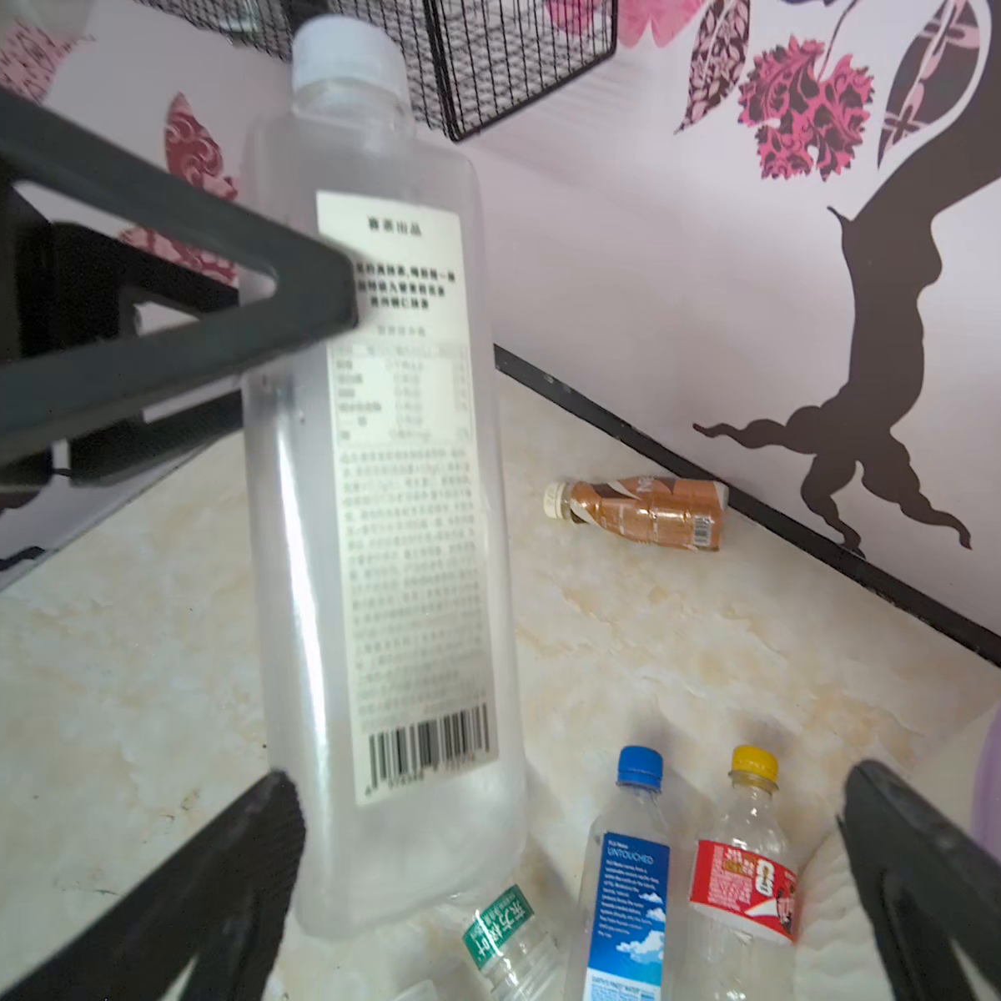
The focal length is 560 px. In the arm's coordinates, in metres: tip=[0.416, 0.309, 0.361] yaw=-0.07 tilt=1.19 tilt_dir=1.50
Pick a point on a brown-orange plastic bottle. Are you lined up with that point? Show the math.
Brown-orange plastic bottle: at (651, 509)
Going straight down, the gripper lands at: (572, 942)
Offset right in the image ≈ 0.072 m
Offset up in the image ≈ 0.274 m
Image right, in the arm's axes = (cos(yaw), sin(yaw)) = (cos(-0.07), sin(-0.07)) = (0.998, -0.070)
Image up, in the arm's axes = (-sin(yaw), cos(yaw)) = (0.070, 0.998)
Move = offset right * image right + offset up * image up = 0.072 * (0.998, -0.070) + 0.274 * (0.070, 0.998) = (0.091, 0.268) m
Goal = tip + move = (0.416, 0.309) + (0.091, 0.268) = (0.507, 0.577) m
Distance to move = sqrt(0.091^2 + 0.268^2) = 0.283 m
Lined up (within 0.02 m)? 0.283 >= 0.02, so no
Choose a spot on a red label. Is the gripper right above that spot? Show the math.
Red label: at (740, 884)
Going straight down, the gripper lands at: (572, 942)
Offset right in the image ≈ 0.097 m
Offset up in the image ≈ 0.022 m
Image right, in the arm's axes = (cos(yaw), sin(yaw)) = (cos(-0.07), sin(-0.07)) = (0.998, -0.070)
Image up, in the arm's axes = (-sin(yaw), cos(yaw)) = (0.070, 0.998)
Move = offset right * image right + offset up * image up = 0.097 * (0.998, -0.070) + 0.022 * (0.070, 0.998) = (0.098, 0.015) m
Goal = tip + move = (0.416, 0.309) + (0.098, 0.015) = (0.514, 0.324) m
Distance to move = sqrt(0.098^2 + 0.015^2) = 0.099 m
Lined up (within 0.02 m)? 0.099 >= 0.02, so no
